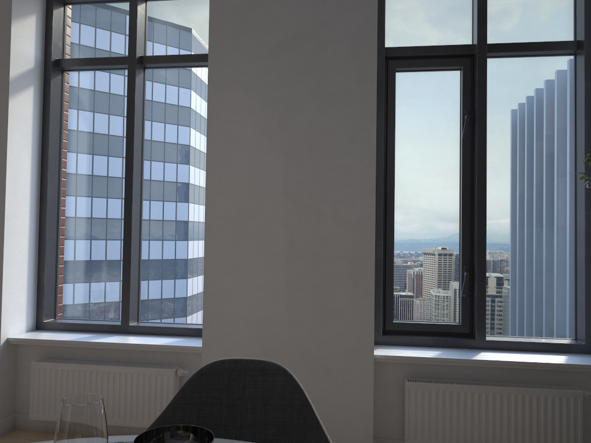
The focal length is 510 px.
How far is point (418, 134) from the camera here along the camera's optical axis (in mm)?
3339

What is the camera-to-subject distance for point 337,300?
9.55ft

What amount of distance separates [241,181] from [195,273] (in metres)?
0.86

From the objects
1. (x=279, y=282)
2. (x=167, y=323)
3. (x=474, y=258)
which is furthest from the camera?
(x=167, y=323)

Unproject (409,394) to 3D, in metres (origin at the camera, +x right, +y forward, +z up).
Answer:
(0.64, 2.88, -0.98)

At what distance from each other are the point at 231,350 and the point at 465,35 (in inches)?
97.4

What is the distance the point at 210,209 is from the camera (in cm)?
303

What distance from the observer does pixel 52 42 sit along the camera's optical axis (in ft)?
11.8

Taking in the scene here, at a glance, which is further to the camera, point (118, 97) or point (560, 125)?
point (118, 97)

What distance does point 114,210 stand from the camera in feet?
11.8

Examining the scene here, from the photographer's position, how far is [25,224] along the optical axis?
3412 mm

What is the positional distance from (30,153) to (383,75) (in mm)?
2403

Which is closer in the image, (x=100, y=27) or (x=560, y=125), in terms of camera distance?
(x=560, y=125)

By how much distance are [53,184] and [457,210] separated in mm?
2780

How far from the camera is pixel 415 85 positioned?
11.0 feet

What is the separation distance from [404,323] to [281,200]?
3.72 ft

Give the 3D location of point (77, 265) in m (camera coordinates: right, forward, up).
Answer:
(-1.55, 3.64, -0.31)

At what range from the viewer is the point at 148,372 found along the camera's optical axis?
10.1ft

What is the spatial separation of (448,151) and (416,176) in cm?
26

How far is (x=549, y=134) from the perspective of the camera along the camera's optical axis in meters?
3.23

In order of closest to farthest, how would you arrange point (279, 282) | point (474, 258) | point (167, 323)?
point (279, 282)
point (474, 258)
point (167, 323)

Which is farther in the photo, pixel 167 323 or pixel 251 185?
pixel 167 323

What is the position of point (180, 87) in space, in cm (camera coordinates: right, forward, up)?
(-80, 357, 93)
